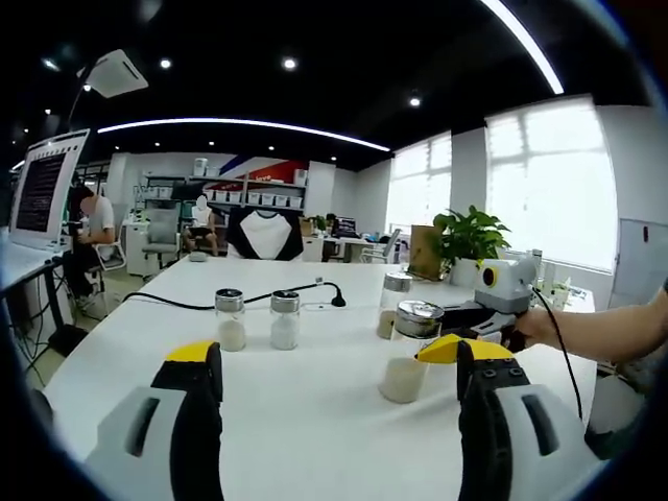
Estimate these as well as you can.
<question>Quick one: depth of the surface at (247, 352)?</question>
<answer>About 28.1cm</answer>
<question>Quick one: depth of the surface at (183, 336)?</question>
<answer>About 26.9cm</answer>
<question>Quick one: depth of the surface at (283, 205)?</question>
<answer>About 467.7cm</answer>
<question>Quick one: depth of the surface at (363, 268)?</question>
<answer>About 110.4cm</answer>
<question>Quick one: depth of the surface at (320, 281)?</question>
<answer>About 50.7cm</answer>
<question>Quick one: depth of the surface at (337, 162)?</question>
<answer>About 525.4cm</answer>
